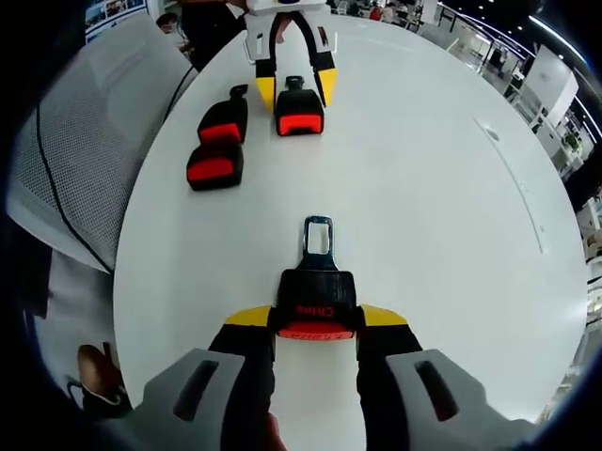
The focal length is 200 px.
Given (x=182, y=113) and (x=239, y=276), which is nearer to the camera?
(x=239, y=276)

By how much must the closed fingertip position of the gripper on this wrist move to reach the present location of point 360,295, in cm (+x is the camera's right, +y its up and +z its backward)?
(3.6, 1.0, -1.4)

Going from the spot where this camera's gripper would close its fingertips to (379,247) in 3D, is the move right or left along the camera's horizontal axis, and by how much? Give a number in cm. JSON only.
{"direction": "right", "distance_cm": 5.5}

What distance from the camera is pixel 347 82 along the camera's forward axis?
0.884ft

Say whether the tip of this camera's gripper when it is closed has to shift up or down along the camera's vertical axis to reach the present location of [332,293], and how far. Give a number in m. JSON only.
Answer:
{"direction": "up", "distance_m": 0.020}

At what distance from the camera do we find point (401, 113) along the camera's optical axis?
9.48 inches

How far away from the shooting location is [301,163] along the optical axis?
0.617 feet

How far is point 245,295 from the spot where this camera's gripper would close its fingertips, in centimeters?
5.1

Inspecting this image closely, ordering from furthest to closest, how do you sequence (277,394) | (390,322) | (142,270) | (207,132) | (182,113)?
1. (182,113)
2. (207,132)
3. (142,270)
4. (277,394)
5. (390,322)

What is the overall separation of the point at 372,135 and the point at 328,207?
0.117 metres

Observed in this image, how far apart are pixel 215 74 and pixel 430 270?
48.7 centimetres

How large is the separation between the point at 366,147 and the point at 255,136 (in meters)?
0.124

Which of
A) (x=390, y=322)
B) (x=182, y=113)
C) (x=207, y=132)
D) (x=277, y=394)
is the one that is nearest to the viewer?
(x=390, y=322)

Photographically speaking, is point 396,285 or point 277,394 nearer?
point 277,394

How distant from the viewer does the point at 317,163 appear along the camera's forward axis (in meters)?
0.189

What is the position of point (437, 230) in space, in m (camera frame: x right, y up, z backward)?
(0.126, -0.005, -0.163)

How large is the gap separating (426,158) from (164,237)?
0.298m

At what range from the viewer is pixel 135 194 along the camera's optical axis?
172mm

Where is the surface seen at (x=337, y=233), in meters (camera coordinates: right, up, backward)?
(0.024, -0.006, -0.159)

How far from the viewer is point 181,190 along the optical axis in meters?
0.173

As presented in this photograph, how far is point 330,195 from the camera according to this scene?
17.3 cm

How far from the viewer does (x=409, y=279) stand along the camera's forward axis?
14.4 cm

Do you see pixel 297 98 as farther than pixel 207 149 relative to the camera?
Yes

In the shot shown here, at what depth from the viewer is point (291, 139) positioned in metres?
0.203

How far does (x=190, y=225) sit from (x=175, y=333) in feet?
0.315

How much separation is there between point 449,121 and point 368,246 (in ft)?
0.986

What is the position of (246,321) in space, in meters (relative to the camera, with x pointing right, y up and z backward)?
(-0.029, -0.047, -0.087)
